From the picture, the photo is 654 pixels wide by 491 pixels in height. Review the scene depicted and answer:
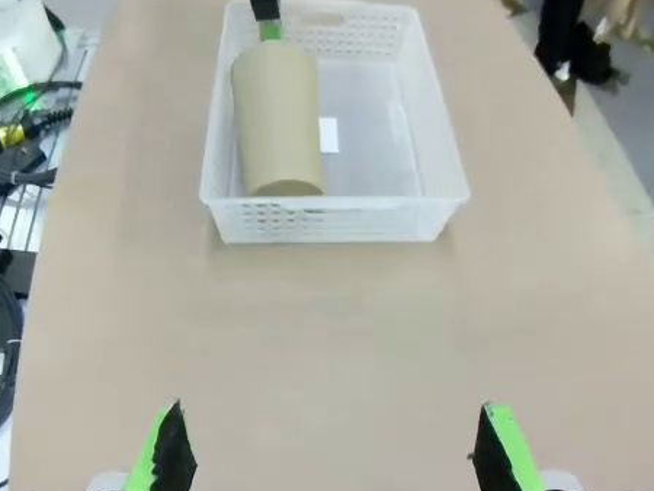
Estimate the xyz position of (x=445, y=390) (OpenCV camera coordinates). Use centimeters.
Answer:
(9.1, 11.1, 39.0)

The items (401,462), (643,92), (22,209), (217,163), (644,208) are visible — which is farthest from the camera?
(643,92)

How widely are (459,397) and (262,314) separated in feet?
0.554

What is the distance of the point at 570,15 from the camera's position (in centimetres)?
178.5

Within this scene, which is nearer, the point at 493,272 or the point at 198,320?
the point at 198,320

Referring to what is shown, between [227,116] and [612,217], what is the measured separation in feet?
1.330

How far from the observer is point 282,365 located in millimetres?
396

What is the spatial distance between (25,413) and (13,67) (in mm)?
608

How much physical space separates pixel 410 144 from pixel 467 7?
1.095 ft

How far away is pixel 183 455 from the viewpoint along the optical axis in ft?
0.423

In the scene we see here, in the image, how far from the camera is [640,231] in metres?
1.629

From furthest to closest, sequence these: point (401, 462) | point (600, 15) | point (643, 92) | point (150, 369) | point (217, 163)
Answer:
point (643, 92)
point (600, 15)
point (217, 163)
point (150, 369)
point (401, 462)

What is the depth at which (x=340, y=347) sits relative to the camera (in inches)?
16.02

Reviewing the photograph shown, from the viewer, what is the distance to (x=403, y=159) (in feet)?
1.724

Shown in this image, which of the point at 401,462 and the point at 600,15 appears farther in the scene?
the point at 600,15

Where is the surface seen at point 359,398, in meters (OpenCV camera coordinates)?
(0.024, 0.114, 0.384)

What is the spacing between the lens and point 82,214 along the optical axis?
1.524ft

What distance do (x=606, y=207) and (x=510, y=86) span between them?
0.200 metres

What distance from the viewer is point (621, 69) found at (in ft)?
7.201

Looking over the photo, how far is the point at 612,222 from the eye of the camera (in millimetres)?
500

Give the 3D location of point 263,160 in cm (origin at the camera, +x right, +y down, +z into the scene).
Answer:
(-5.1, -6.9, 42.1)

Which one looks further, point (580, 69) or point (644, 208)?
point (580, 69)

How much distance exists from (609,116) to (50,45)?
6.769ft
